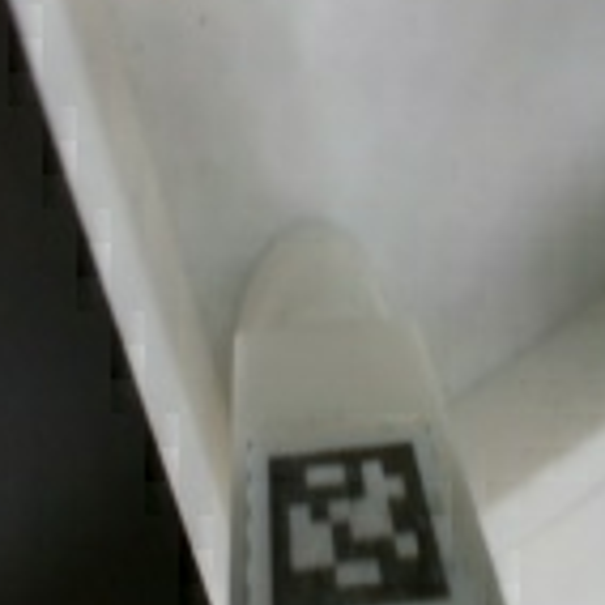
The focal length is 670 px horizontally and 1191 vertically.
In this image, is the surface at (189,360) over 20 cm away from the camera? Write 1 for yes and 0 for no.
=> 0
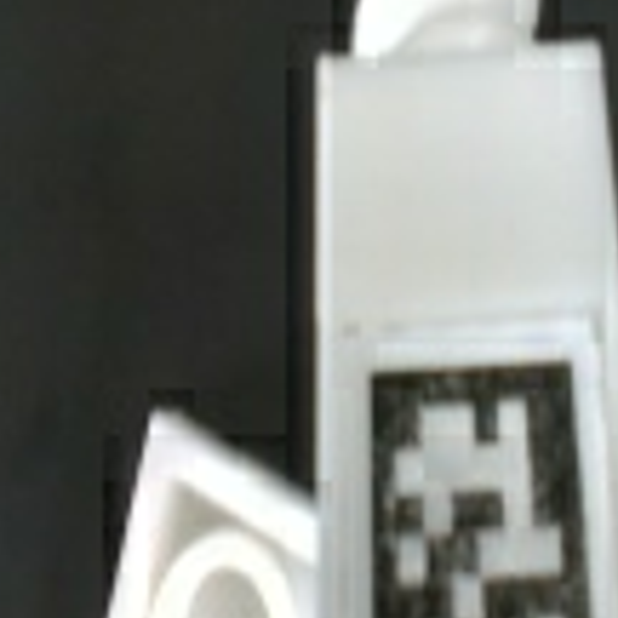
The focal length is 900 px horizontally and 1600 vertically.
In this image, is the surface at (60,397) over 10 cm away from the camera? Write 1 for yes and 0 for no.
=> 1
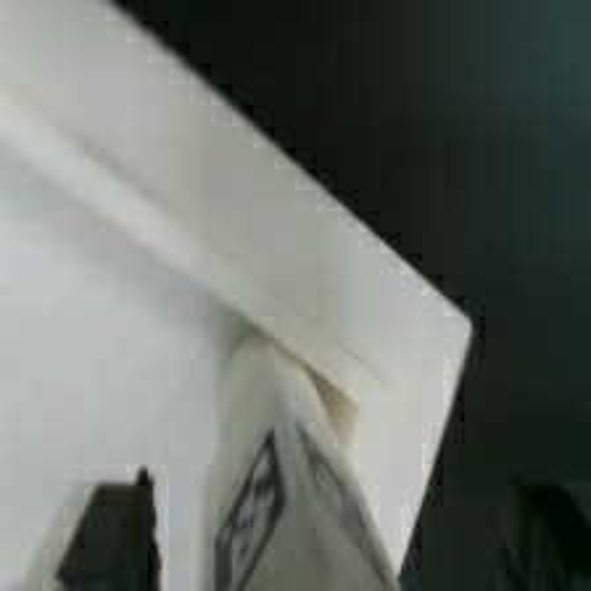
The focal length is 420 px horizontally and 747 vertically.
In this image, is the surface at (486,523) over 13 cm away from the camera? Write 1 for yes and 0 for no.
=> 1
